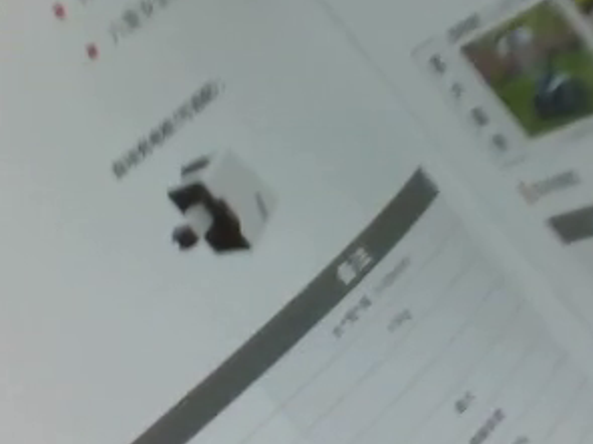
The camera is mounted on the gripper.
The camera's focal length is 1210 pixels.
**The point at x=310, y=312 — depth?**
11 inches

**the camera and the point at x=75, y=15 more than 5 inches apart?**
yes

**What's the distance to the point at x=25, y=111 from the camera position?**
11 inches

**Find the distance between the point at x=310, y=312 and the point at x=59, y=274.**
2 inches

**Distance of the point at x=541, y=75 from the lens?**
12 inches

